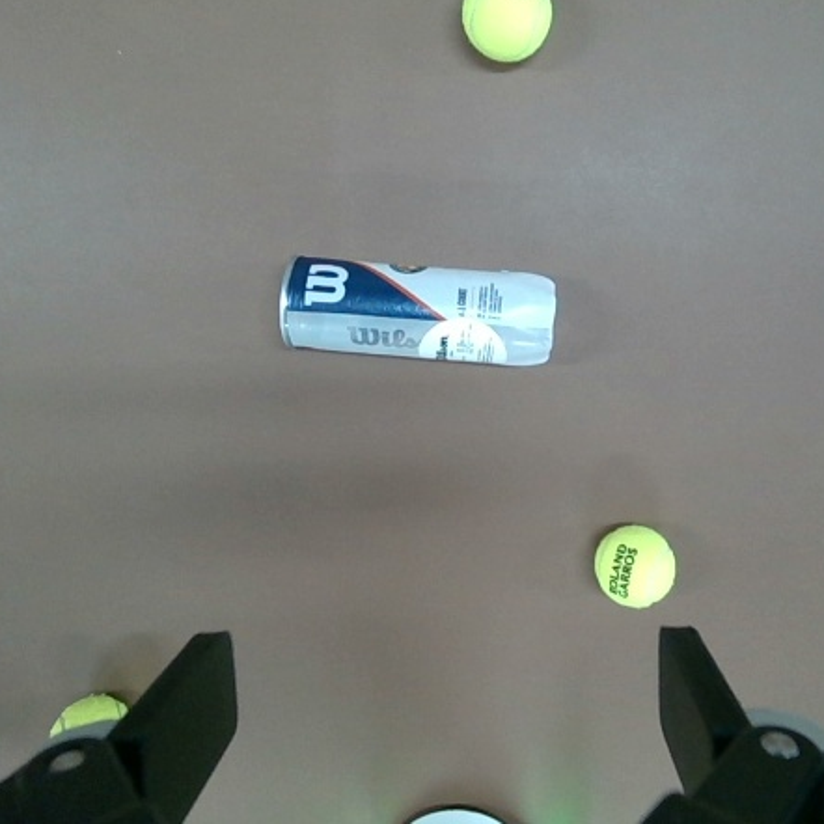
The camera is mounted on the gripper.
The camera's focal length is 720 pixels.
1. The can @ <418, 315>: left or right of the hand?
left
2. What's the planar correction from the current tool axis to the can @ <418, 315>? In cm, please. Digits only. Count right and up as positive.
-4.4, 6.3
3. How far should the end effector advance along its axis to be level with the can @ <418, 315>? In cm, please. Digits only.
39.9
